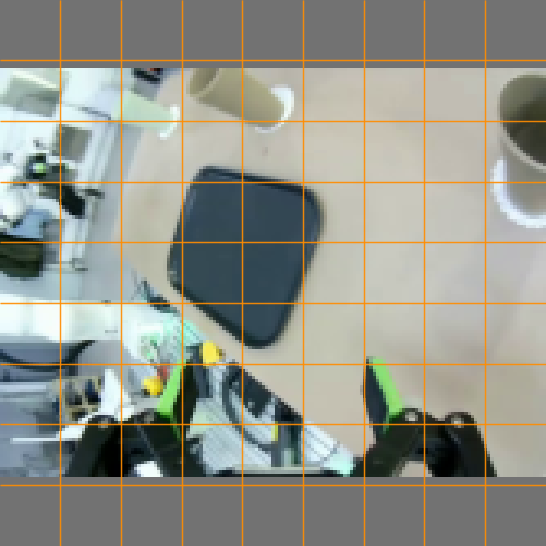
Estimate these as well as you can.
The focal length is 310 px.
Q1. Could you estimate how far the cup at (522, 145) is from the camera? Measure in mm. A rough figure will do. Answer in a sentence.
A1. The photo places the cup at (522, 145) at a depth of 212 millimeters.

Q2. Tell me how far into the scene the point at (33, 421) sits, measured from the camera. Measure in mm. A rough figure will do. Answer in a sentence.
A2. Seen from the camera, the point at (33, 421) lies at a depth of 2430 millimeters.

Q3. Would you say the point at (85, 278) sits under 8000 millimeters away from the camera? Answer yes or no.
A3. Yes

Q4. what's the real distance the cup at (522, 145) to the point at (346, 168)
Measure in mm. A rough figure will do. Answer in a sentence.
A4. The point at (346, 168) lies at a distance from the cup at (522, 145) of about 243 millimeters.

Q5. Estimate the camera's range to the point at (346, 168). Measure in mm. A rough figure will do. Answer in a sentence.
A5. From the lens, the point at (346, 168) is about 406 millimeters away.

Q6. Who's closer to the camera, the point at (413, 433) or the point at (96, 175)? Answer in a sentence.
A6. In this photo, of the point at (413, 433) and the point at (96, 175), the one closer to the camera is the point at (413, 433).

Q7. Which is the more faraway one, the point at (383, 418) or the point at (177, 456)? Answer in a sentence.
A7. Depth comparison of the point at (383, 418) and the point at (177, 456): the farther is the point at (383, 418).

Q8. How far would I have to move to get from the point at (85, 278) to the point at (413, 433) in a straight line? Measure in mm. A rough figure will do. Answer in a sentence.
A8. A straight line from the point at (85, 278) to the point at (413, 433) would be 4414 millimeters long.

